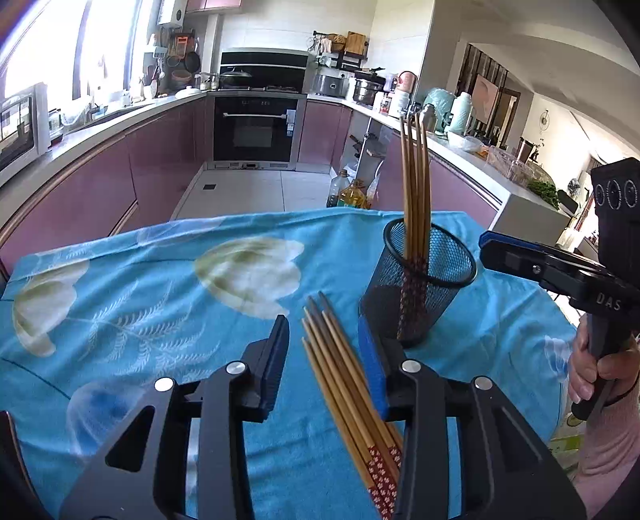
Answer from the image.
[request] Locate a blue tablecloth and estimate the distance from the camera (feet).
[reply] column 160, row 287, 0.7 ft
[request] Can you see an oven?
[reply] Yep.
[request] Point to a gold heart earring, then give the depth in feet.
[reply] I can't tell, because I don't see any gold heart earring.
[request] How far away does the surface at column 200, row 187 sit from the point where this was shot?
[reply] 6.1 ft.
